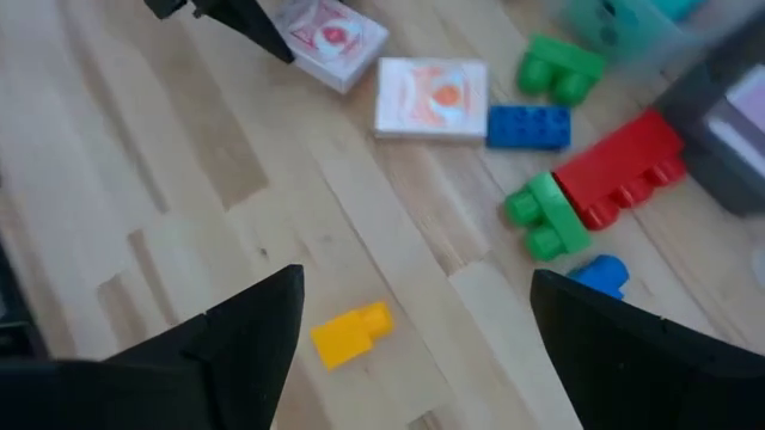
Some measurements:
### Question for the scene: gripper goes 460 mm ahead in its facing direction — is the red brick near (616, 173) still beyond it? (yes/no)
No.

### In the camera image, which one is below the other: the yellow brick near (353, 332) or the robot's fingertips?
The yellow brick near (353, 332).

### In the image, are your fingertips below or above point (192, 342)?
Above.

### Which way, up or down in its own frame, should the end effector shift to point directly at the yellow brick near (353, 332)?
down

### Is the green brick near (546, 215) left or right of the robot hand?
right

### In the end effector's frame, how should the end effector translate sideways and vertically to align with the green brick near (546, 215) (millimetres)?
113 right, 46 down

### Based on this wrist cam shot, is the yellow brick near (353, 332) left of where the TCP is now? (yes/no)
Yes.

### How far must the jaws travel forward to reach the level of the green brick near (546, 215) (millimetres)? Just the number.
179

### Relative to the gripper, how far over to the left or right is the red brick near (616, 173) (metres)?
0.166 right

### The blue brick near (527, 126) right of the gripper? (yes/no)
Yes.

